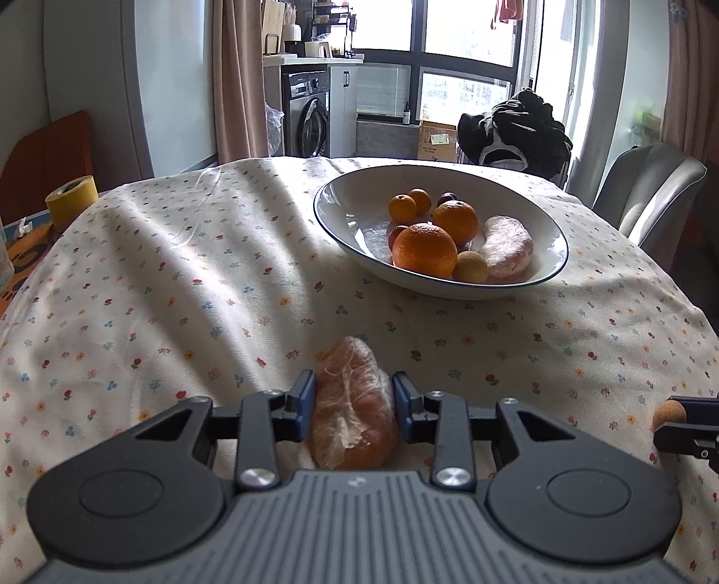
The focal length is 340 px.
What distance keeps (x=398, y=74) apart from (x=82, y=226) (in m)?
2.753

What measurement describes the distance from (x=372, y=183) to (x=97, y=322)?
26.9 cm

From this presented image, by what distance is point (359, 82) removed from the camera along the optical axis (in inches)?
94.48

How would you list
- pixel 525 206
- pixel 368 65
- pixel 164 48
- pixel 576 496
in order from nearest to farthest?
pixel 576 496, pixel 525 206, pixel 164 48, pixel 368 65

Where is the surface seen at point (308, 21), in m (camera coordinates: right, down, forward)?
(-0.371, -2.252, 1.991)

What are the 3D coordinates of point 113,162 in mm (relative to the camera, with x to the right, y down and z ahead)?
(-716, -408, 738)

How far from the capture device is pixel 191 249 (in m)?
0.264

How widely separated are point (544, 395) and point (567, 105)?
1606mm

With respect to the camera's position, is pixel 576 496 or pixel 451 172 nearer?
pixel 576 496

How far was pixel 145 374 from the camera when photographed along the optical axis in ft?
0.538

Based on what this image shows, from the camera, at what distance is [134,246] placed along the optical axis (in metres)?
0.253

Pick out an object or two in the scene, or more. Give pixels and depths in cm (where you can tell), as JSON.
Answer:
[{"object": "brown fruit", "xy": [668, 416]}, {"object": "small yellowish round fruit", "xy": [470, 266], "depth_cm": 21.4}, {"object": "floral tablecloth", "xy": [189, 288], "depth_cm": 20.5}]

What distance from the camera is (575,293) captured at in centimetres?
23.6

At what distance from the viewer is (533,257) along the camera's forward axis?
23.9 centimetres

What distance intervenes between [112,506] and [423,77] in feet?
9.667

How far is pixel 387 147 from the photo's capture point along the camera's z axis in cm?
257.5

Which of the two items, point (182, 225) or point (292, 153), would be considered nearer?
point (182, 225)

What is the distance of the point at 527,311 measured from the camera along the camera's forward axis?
21.8cm
